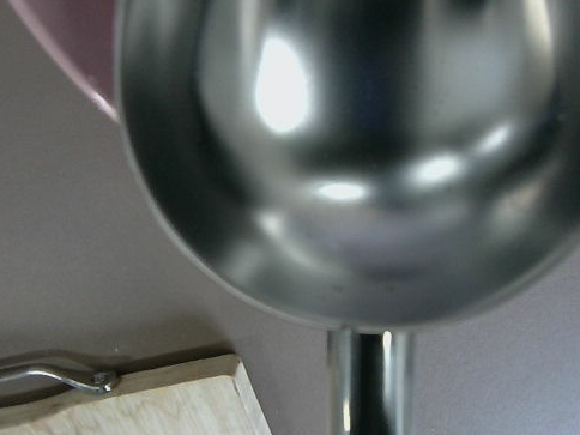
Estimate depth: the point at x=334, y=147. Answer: Looks like 4.8 inches.
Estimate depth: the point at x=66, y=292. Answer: Looks like 10.3 inches.
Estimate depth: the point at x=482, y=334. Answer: Looks like 9.9 inches.
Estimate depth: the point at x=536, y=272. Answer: Looks like 4.9 inches.
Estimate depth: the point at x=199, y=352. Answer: Looks like 10.6 inches.
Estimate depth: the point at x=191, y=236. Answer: Looks like 4.8 inches.
